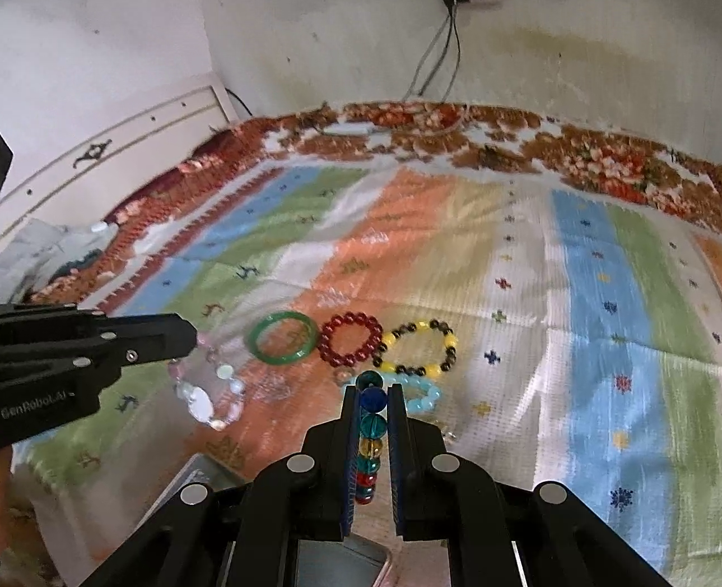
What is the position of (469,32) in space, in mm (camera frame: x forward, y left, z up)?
(732, -291, 744)

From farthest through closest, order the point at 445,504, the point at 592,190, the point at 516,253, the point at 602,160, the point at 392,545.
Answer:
the point at 602,160 > the point at 592,190 > the point at 516,253 > the point at 392,545 > the point at 445,504

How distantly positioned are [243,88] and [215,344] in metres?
1.17

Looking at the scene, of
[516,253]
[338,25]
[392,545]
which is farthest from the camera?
[338,25]

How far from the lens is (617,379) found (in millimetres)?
256

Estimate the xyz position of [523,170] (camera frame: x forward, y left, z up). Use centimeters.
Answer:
(65.3, -34.6, 27.2)

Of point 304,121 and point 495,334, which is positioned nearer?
point 495,334

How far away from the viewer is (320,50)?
0.93m

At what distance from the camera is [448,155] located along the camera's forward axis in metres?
0.74

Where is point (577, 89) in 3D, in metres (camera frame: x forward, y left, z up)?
(0.703, -0.596, 0.590)

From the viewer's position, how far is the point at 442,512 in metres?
0.06

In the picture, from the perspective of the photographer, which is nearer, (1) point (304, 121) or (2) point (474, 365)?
(2) point (474, 365)

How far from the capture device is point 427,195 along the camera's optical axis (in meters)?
0.58

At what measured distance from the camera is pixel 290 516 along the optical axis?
0.06 metres

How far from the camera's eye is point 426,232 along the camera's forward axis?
1.613 feet

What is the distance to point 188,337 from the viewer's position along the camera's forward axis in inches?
5.93

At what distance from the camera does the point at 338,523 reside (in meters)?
0.06

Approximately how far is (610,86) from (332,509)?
1.11m

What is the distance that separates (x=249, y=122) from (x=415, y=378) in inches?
43.31

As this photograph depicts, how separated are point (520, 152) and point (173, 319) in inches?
31.88

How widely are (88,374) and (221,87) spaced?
138.9 centimetres

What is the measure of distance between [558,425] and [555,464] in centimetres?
3.8
